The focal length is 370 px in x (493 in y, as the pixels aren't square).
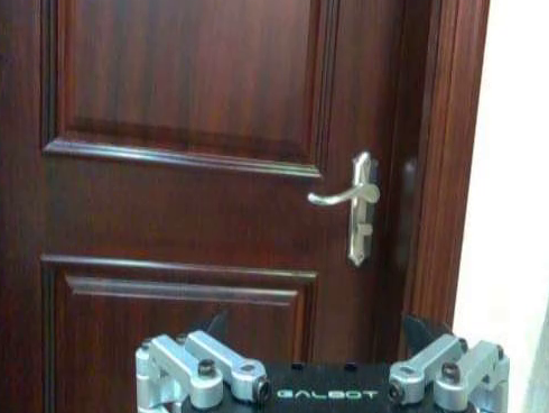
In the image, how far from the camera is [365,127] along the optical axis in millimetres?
597

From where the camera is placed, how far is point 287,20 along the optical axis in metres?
0.571

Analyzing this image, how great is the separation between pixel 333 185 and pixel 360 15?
21.1cm

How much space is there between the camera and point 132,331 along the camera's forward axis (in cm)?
60.8

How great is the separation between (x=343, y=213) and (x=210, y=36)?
0.989 ft

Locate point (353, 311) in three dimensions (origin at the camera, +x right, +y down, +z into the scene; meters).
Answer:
(0.139, 0.137, 0.629)

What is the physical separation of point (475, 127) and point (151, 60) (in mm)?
492

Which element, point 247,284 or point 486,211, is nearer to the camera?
point 486,211

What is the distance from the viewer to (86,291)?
59.6cm

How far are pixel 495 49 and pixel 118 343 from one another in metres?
0.676

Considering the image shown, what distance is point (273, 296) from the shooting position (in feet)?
2.022

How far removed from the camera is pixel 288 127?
0.589 m

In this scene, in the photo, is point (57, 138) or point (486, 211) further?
point (57, 138)

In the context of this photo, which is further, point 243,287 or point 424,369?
point 243,287

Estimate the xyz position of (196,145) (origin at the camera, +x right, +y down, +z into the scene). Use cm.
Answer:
(-12.2, -7.3, 58.3)

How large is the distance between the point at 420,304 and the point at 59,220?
55.5cm

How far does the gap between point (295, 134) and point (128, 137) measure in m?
0.260

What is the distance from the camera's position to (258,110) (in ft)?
1.914

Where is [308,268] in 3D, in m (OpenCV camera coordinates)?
(0.059, 0.079, 0.615)

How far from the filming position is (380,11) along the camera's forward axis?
0.578 metres

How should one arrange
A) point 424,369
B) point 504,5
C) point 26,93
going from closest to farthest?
point 424,369 → point 504,5 → point 26,93

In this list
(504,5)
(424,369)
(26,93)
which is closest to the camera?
(424,369)

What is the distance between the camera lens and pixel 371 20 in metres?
0.579
